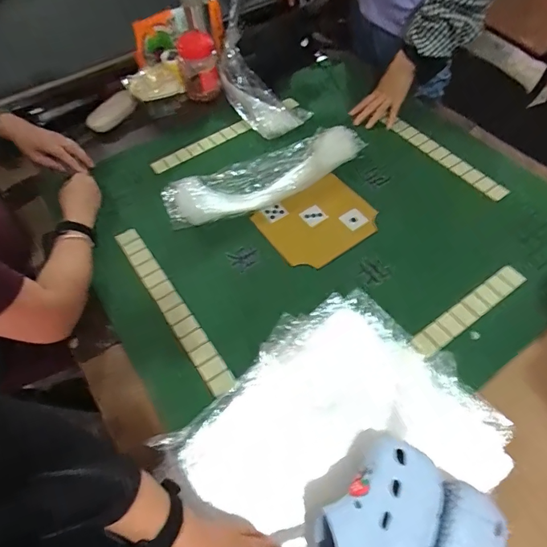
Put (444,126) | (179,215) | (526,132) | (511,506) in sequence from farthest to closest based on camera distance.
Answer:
(526,132)
(444,126)
(179,215)
(511,506)

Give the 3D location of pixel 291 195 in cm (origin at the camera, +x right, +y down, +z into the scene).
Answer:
(3.7, -15.8, 83.3)

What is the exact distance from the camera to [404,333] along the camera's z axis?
0.64 m

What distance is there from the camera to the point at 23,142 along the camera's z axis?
31.55 inches

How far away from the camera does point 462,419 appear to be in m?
0.57

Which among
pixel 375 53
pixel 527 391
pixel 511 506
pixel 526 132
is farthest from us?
pixel 526 132

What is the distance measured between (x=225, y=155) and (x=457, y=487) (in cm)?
76.3

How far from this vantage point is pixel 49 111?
945mm

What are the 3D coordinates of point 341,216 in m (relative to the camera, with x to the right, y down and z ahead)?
(0.134, -0.111, 0.804)

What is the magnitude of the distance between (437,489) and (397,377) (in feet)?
0.53

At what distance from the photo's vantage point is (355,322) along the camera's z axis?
63.8 cm

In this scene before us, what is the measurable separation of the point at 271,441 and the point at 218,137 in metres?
0.67

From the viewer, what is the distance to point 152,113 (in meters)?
0.97

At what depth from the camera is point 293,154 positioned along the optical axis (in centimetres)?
84.0

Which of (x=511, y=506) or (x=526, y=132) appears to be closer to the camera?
(x=511, y=506)

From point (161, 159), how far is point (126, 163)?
77mm

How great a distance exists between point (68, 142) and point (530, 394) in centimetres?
94.0

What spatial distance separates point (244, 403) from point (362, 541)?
0.772ft

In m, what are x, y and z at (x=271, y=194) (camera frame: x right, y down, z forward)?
(-0.004, -0.161, 0.830)

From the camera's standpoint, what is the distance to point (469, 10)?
0.77m

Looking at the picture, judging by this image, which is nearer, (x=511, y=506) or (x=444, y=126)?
(x=511, y=506)

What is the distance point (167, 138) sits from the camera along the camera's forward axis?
0.98m

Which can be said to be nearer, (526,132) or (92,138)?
(92,138)
